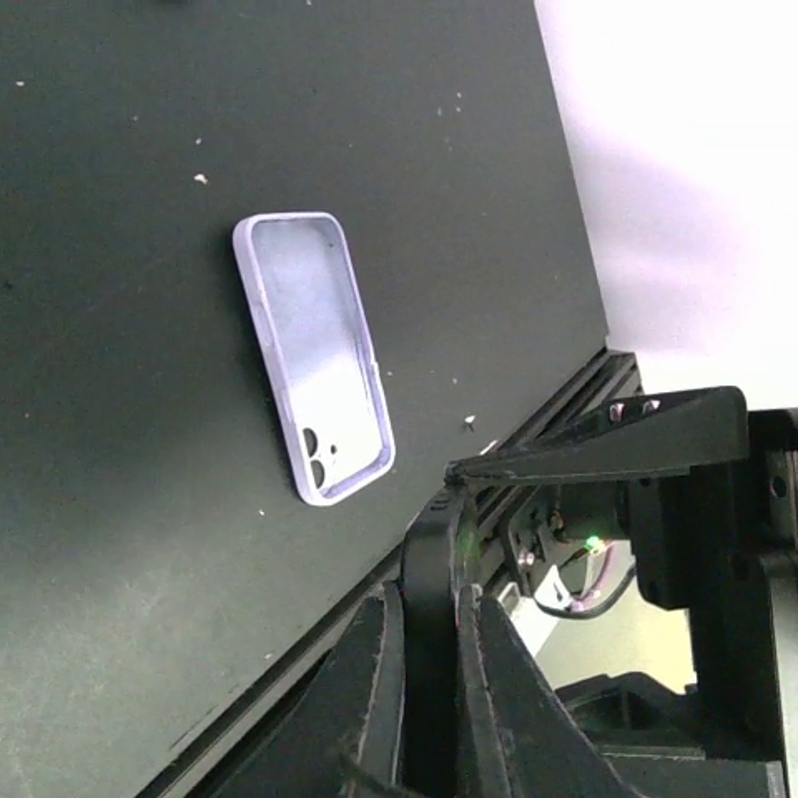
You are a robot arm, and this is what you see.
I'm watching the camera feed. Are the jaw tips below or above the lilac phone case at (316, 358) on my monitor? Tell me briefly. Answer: The jaw tips appear below the lilac phone case at (316, 358) in the 2D image.
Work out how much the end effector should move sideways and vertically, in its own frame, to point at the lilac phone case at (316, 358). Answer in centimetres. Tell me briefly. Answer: You'd move 6.3 cm left and 5.9 cm down.
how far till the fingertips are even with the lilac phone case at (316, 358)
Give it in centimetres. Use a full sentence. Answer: The forward distance from the fingertips along the gripper's axis to the lilac phone case at (316, 358) is 25.8 cm.
